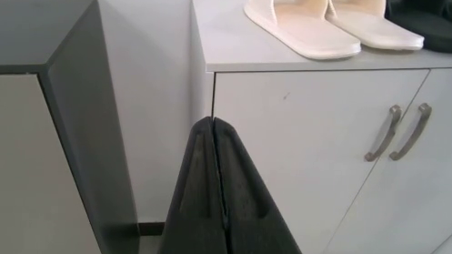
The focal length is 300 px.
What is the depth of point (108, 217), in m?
0.38
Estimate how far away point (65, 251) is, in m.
0.37
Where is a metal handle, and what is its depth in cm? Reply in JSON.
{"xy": [424, 108], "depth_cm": 27.3}
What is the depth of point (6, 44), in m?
0.24
